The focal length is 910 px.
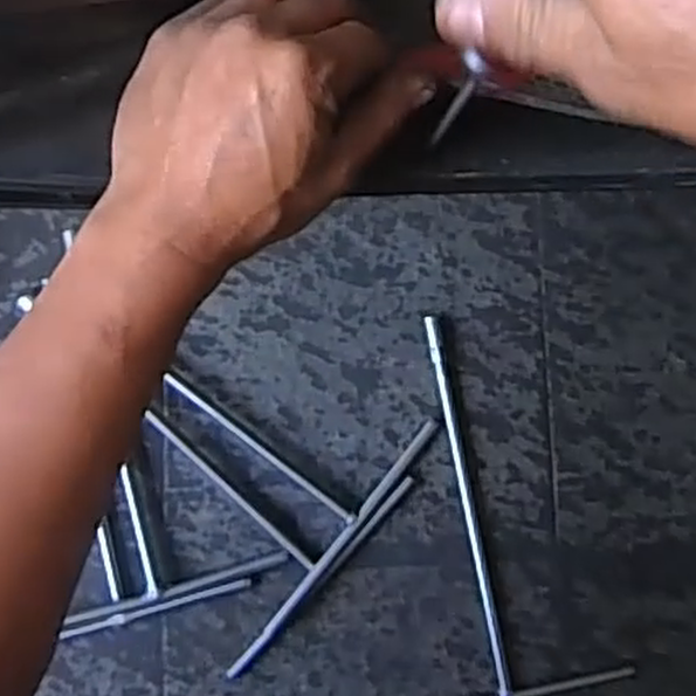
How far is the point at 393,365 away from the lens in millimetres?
707

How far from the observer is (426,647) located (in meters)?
0.688

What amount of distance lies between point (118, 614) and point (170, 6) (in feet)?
1.539

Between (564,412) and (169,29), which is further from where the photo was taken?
(564,412)

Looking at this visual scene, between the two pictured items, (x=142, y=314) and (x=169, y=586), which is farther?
(x=169, y=586)

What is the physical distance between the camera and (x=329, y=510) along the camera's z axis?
2.270 feet

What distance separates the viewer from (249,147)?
1.095 feet

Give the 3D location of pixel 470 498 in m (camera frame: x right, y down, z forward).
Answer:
(0.094, 0.114, 0.692)

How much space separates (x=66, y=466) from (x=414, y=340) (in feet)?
1.344

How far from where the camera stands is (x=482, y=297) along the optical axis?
28.11 inches

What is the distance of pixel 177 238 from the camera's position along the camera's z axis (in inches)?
13.47

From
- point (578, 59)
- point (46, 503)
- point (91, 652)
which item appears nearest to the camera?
point (578, 59)

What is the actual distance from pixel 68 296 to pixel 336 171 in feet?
0.371

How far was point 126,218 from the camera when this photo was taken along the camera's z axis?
34.8cm

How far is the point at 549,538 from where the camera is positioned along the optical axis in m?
0.698

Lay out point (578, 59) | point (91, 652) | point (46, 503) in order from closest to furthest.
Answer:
point (578, 59)
point (46, 503)
point (91, 652)

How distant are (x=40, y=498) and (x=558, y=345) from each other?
0.476 m

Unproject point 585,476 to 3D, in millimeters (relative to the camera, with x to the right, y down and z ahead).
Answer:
(184, 99, 702)

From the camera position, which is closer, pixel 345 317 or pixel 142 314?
pixel 142 314

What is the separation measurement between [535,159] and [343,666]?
1.389 ft

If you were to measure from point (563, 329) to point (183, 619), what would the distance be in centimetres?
36.4

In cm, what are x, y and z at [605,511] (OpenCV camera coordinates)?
(19.9, 12.6, 70.0)

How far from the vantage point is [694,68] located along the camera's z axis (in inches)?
8.14
